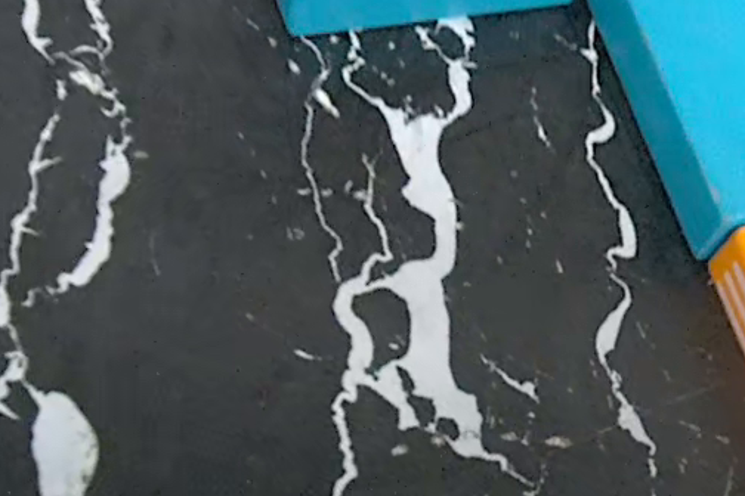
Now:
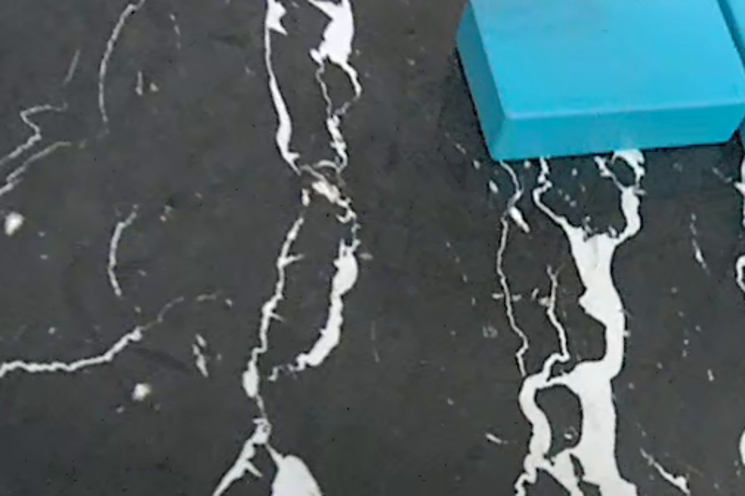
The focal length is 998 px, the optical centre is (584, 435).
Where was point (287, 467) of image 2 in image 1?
[50, 405]
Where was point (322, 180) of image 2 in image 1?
[82, 69]
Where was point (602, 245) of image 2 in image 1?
[427, 127]
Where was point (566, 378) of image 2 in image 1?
[390, 281]
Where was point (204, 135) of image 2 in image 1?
out of view
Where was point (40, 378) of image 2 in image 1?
out of view
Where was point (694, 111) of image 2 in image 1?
out of view
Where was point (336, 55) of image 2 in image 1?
out of view
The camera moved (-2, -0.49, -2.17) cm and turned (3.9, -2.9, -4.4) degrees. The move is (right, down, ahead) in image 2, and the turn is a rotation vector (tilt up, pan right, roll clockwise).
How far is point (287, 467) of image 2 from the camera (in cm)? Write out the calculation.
In image 1: (50, 405)
Lens distortion: small
Without the rotation = (50, 405) rotated by (-3.9, 2.9, 4.4) degrees = (115, 435)
Shift in x = 115 − 287 = -172 px
Pixels from centre = 115 − 584 = -469 px
Depth = (focal length × move right − pixels from centre × move ahead) ÷ shift = (998 × (-2) − (-469) × (-2.17)) ÷ (-172) = (-1996 − 1017.73) ÷ (-172) = -3013.73 ÷ (-172) = 17.5 cm
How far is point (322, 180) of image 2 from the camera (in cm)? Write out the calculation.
In image 1: (82, 69)
Lens distortion: small, but non-square pixels can throw off triangulation
Depth by eye ≈ 19.6 cm
